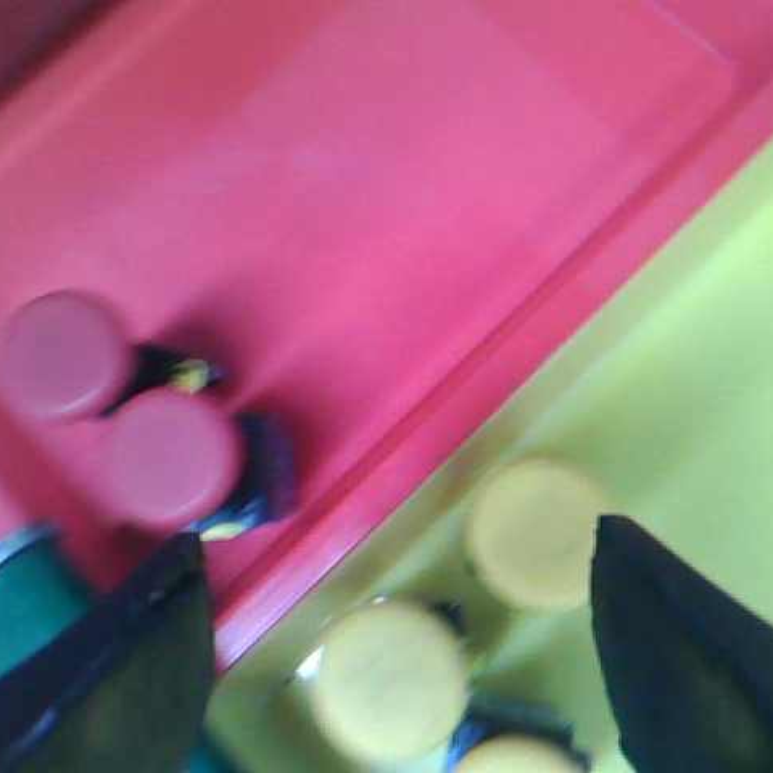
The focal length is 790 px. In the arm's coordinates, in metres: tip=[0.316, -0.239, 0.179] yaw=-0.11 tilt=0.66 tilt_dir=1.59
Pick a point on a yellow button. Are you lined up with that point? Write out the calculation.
Yellow button: pixel (530, 540)
Spot straight below the gripper: (459, 596)
Offset right in the picture ~ 0.022 m
Offset up in the picture ~ 0.012 m
Picture right, in the arm's axes = (cos(yaw), sin(yaw)) = (cos(-0.11), sin(-0.11)) = (0.994, -0.110)
Picture up, in the arm's axes = (-sin(yaw), cos(yaw)) = (0.110, 0.994)
Move = offset right * picture right + offset up * picture up = 0.022 * (0.994, -0.110) + 0.012 * (0.110, 0.994) = (0.023, 0.010) m
New position = tip + move = (0.316, -0.239) + (0.023, 0.010) = (0.339, -0.229) m
Distance to move = sqrt(0.023**2 + 0.010**2) = 0.025 m
Lined up (within 0.02 m)? 0.025 >= 0.02, so no
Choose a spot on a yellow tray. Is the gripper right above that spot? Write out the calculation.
Yellow tray: pixel (735, 395)
Spot straight below the gripper: (459, 596)
Offset right in the picture ~ 0.097 m
Offset up in the picture ~ 0.064 m
Picture right, in the arm's axes = (cos(yaw), sin(yaw)) = (cos(-0.11), sin(-0.11)) = (0.994, -0.110)
Picture up, in the arm's axes = (-sin(yaw), cos(yaw)) = (0.110, 0.994)
Move = offset right * picture right + offset up * picture up = 0.097 * (0.994, -0.110) + 0.064 * (0.110, 0.994) = (0.103, 0.053) m
New position = tip + move = (0.316, -0.239) + (0.103, 0.053) = (0.419, -0.186) m
Distance to move = sqrt(0.103**2 + 0.053**2) = 0.116 m
Lined up (within 0.02 m)? 0.116 >= 0.02, so no
